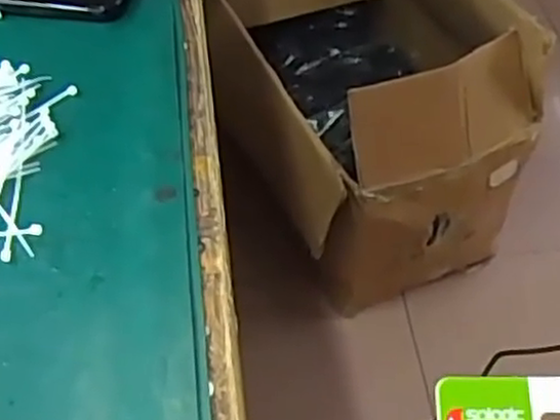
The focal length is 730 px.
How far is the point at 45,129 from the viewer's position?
385 mm

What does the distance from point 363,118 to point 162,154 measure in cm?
54.3

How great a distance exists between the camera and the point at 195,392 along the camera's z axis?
29.9 centimetres

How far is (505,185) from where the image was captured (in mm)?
1067

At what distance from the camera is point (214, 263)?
1.118ft

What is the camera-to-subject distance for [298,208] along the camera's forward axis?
104.9 centimetres

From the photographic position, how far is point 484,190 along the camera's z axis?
103.0cm

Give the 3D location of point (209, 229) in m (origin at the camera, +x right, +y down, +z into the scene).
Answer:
(-0.034, 0.009, 0.352)

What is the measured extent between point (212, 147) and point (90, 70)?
0.093m

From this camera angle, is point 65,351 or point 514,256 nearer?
point 65,351

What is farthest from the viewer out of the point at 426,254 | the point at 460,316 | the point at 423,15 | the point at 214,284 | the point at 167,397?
the point at 423,15

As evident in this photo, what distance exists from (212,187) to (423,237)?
0.717 meters

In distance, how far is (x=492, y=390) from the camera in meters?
0.243

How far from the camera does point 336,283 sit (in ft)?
3.841

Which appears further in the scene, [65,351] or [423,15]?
[423,15]

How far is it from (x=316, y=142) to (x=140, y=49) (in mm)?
598

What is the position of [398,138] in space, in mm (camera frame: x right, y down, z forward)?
(149, -90, 913)

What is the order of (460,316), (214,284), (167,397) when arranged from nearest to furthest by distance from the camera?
1. (167,397)
2. (214,284)
3. (460,316)

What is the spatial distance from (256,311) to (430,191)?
0.341 meters

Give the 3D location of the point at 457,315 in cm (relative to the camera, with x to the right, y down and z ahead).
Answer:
(28.8, 17.0, 119.5)

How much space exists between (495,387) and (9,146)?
26.5 centimetres

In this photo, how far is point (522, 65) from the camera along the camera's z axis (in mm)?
972

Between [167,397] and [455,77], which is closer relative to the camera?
[167,397]
